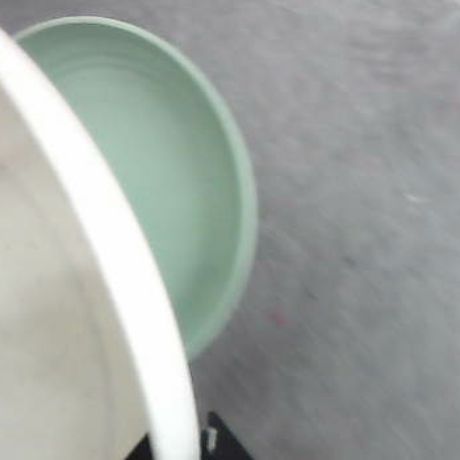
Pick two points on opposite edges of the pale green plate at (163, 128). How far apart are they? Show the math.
Physical span ~ 15.8 cm
Opposite edges: (91, 18), (240, 291)
Span in the image = sqrt((240 - 91)**2 + (291 - 18)**2) = 311 px
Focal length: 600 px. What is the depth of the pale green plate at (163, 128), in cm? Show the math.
Depth = focal length * physical span / span in the image = 600 * 15.8 / 311 = 30.5 cm
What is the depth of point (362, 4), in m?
0.644
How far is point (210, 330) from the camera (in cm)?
31.8
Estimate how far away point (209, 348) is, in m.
0.430
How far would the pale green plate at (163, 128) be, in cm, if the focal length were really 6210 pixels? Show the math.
Depth = focal length * physical span / span in the image = 6210 * 15.8 / 311 = 315.5 cm
